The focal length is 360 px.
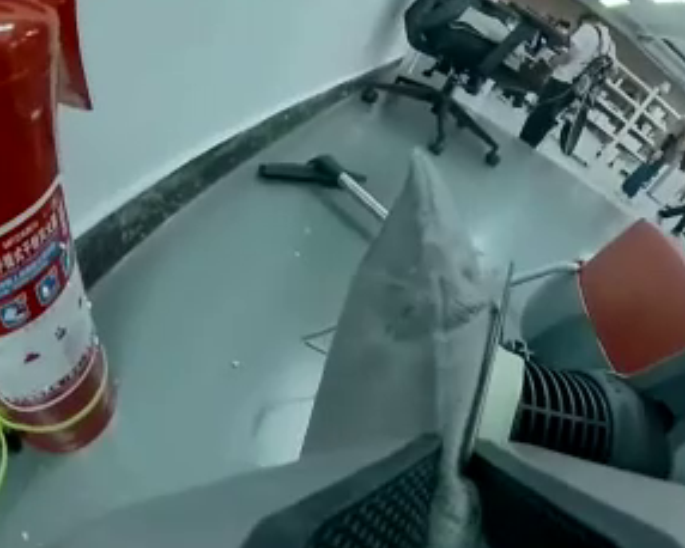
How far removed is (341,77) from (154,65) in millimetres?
921

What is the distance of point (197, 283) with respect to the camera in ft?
1.844

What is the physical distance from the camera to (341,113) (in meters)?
1.264

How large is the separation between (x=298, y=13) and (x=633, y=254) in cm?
75.6

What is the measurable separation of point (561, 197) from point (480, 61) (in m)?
1.020

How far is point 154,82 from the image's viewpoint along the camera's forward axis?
0.432 m

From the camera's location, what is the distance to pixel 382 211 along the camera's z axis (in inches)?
29.96

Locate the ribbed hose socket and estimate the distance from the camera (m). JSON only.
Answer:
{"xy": [585, 408], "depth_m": 0.105}

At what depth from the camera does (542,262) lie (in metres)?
1.087

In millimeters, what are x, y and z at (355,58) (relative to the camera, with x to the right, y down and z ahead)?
(14, -774, 1205)

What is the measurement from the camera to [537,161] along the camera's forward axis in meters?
2.093

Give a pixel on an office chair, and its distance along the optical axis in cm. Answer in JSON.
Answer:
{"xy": [461, 22], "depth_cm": 106.7}

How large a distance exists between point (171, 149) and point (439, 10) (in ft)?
3.524

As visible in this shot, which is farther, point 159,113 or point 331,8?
point 331,8

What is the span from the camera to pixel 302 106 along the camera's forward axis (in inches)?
38.16

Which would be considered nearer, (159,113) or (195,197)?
(159,113)

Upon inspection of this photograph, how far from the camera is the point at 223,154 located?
2.308 feet

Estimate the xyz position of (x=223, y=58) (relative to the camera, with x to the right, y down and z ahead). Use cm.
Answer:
(-20.3, -33.5, 53.9)

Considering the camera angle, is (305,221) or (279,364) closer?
(279,364)
